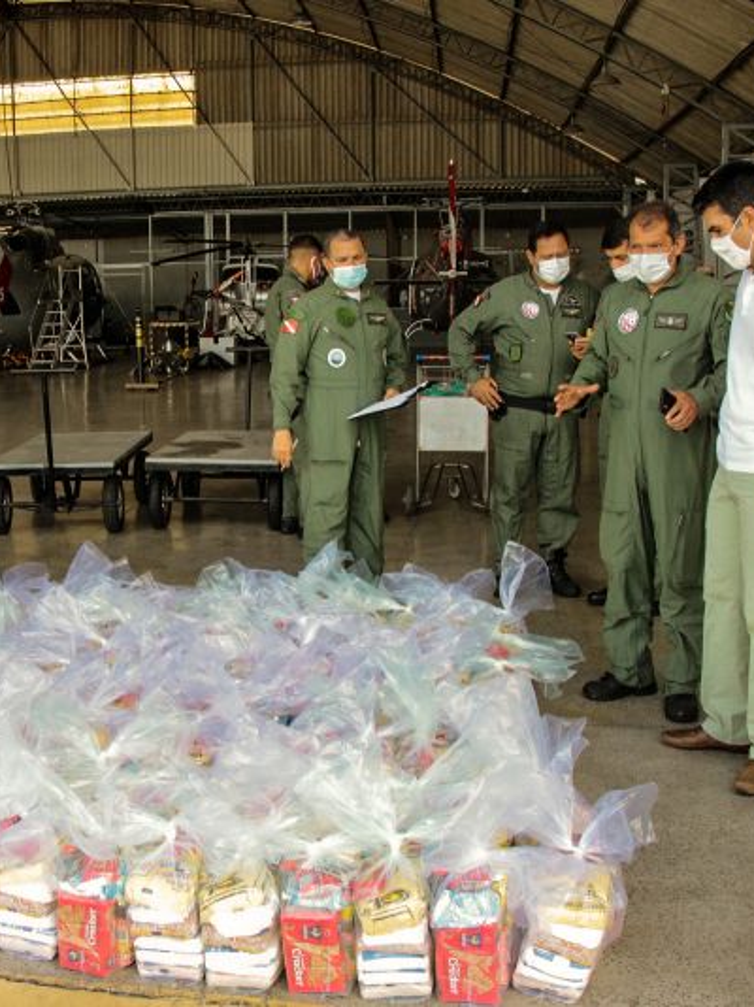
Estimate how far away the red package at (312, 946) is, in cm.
208.8
